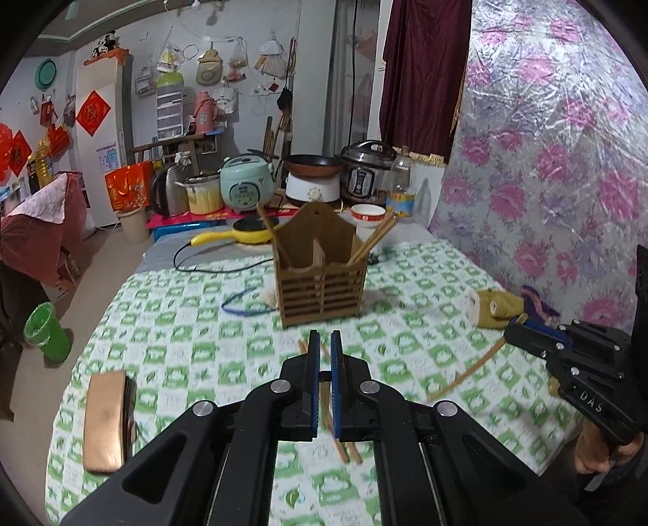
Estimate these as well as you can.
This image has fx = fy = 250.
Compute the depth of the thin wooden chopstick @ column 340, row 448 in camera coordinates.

24cm.

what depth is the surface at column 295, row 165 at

85cm.

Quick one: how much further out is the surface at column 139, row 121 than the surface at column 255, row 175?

71cm.

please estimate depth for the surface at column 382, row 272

58cm.

